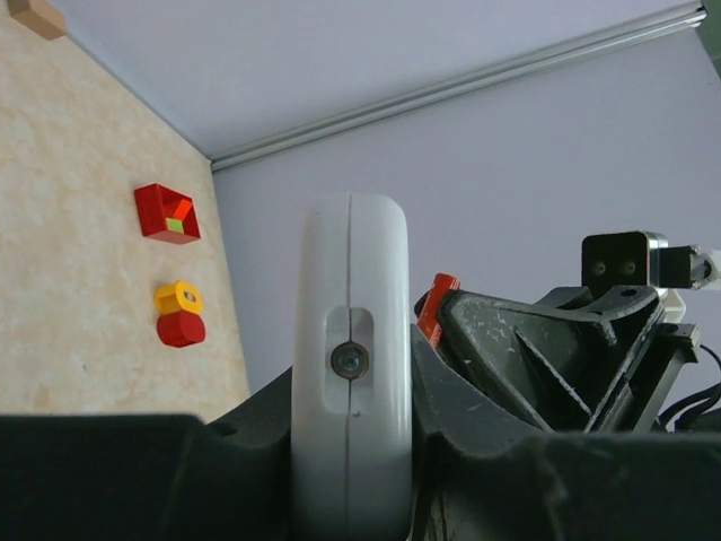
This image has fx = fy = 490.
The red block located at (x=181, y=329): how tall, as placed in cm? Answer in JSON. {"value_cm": 3.4}
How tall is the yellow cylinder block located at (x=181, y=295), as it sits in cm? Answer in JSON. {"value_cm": 3.4}
